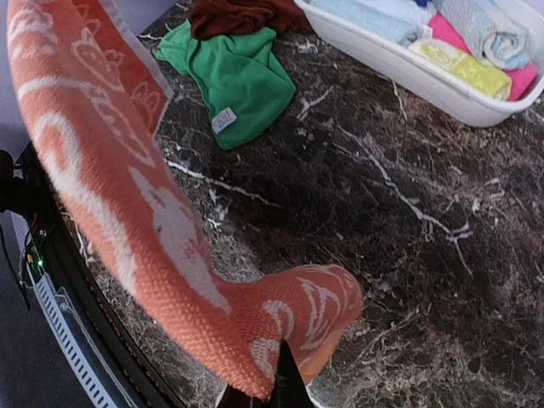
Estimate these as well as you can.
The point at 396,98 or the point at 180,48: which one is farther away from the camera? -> The point at 180,48
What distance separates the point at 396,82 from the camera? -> 33.6 centimetres
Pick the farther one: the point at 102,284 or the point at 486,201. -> The point at 102,284
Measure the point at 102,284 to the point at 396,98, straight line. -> 46.0 centimetres
